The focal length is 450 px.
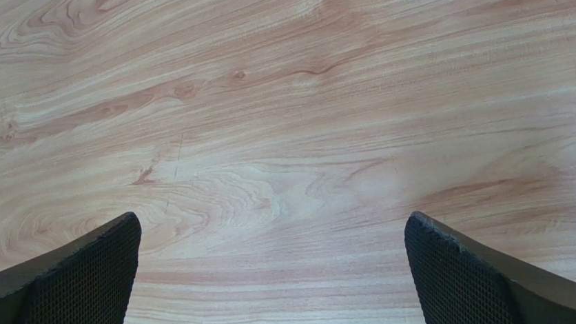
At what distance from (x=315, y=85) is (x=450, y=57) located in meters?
0.080

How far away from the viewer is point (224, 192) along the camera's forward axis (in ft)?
1.002

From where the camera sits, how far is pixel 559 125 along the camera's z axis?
21.6 cm

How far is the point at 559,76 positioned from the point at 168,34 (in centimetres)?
26.1

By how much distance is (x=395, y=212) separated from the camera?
0.820ft

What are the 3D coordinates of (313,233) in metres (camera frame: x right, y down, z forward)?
(0.015, 0.044, 0.272)

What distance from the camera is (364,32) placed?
0.266 metres

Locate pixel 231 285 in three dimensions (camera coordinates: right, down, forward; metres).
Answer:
(-0.038, 0.083, 0.298)

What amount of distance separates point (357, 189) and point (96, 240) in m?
0.174

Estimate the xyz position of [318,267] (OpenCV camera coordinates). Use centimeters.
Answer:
(1.8, 6.4, 26.9)

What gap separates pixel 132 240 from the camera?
5.52 inches

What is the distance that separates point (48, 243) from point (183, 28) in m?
0.229

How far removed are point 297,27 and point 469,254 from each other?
21.7cm

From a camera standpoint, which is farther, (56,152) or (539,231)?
(56,152)

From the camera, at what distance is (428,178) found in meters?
0.243

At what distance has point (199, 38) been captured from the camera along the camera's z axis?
325 mm

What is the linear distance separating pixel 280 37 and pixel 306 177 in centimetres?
9.4

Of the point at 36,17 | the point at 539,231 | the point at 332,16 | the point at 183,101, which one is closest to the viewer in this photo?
the point at 539,231

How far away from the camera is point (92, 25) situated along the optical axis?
38.4cm

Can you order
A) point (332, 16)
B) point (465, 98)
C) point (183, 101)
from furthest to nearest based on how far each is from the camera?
point (183, 101)
point (332, 16)
point (465, 98)

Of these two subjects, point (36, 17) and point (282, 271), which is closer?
point (282, 271)

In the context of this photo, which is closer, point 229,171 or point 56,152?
point 229,171

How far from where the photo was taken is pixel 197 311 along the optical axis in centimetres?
31.0
